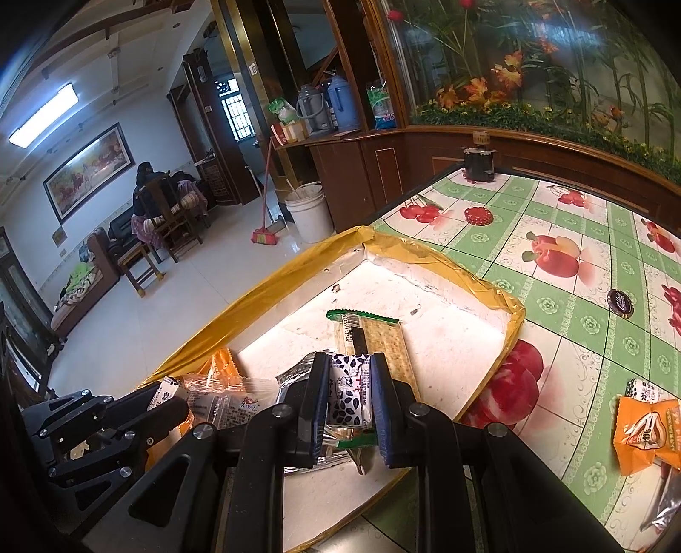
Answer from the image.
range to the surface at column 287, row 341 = 23 cm.
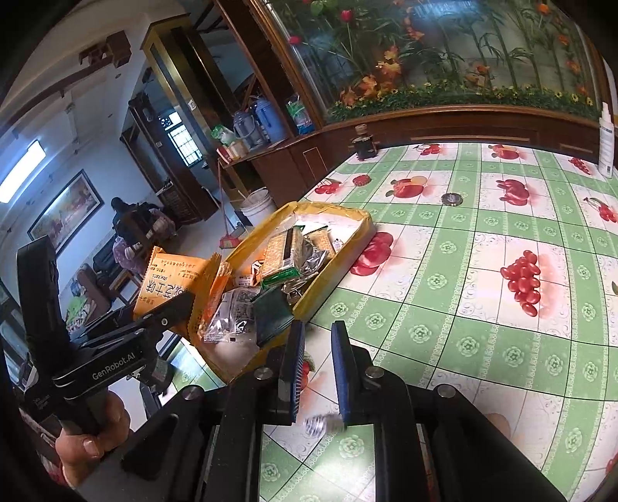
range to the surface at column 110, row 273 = 304 cm.
